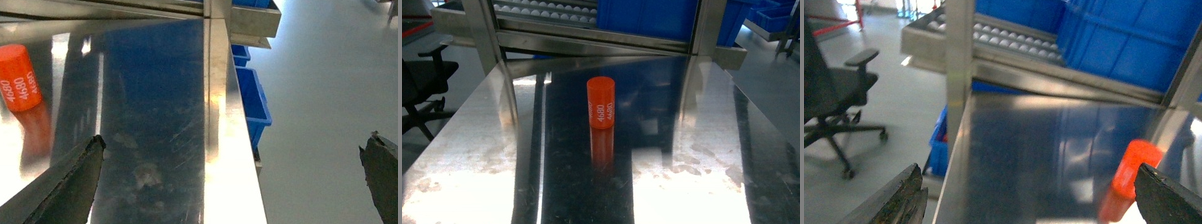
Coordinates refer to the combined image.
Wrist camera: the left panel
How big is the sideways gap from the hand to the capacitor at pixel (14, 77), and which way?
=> 26.0 centimetres left
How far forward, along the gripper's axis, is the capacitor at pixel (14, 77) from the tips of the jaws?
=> 28.3 centimetres
